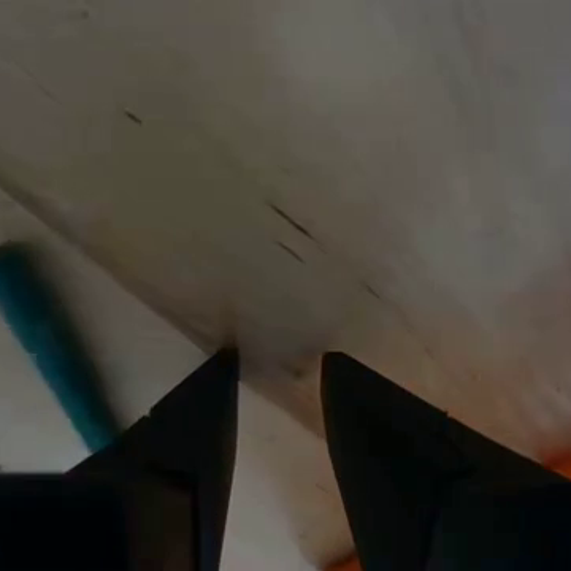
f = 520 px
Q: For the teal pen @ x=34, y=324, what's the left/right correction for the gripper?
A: Left by 5.0 cm
